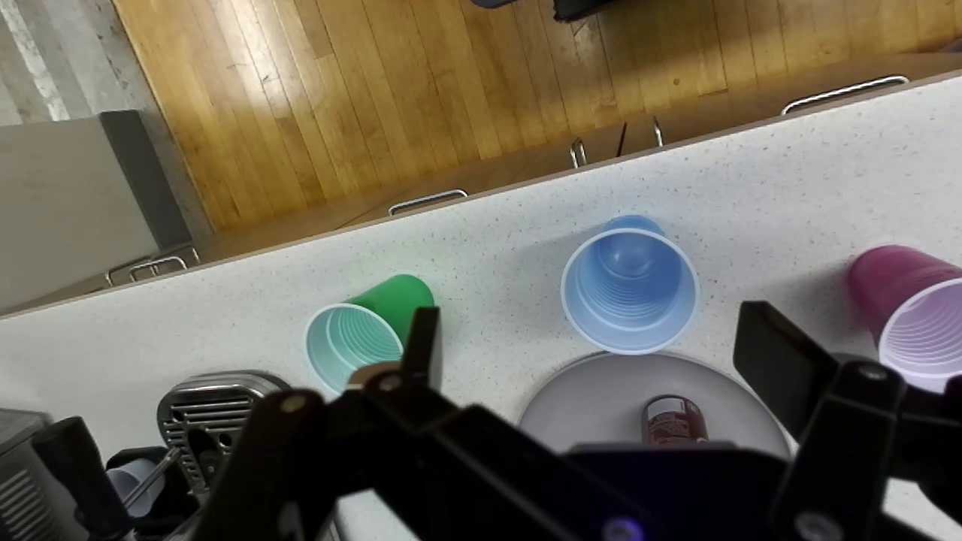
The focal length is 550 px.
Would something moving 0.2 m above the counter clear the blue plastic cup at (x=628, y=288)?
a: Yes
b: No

a

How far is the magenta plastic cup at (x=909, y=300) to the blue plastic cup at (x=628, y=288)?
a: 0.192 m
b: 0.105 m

a

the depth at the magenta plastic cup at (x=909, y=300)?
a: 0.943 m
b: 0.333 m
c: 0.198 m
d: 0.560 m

b

